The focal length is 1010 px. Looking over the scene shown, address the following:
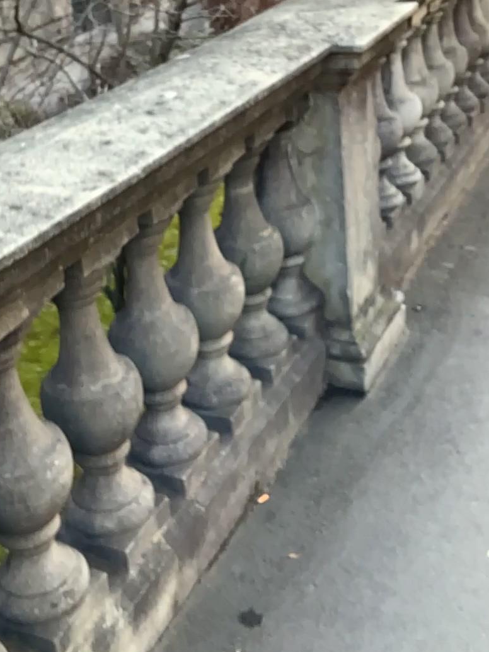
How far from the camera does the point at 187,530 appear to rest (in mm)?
2281

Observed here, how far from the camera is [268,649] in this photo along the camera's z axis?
213 centimetres

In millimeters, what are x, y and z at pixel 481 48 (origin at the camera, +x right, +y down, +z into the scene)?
(1116, -1308, 4748)

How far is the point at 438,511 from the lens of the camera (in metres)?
2.49

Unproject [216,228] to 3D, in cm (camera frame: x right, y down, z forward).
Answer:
(-7, -23, 243)

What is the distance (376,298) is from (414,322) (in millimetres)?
350

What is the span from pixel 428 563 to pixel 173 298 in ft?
2.68

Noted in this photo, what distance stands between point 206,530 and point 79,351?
0.65m

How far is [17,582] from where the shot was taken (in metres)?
1.79

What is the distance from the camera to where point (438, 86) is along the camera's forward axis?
4136mm

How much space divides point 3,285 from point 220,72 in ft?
3.23

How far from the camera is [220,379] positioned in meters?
2.49

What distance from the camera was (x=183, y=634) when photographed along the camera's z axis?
218 cm

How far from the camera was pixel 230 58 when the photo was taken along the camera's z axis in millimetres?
2318

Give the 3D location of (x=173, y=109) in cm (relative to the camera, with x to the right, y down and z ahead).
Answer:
(-14, -42, 196)

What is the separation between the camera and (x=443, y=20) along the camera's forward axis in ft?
13.7
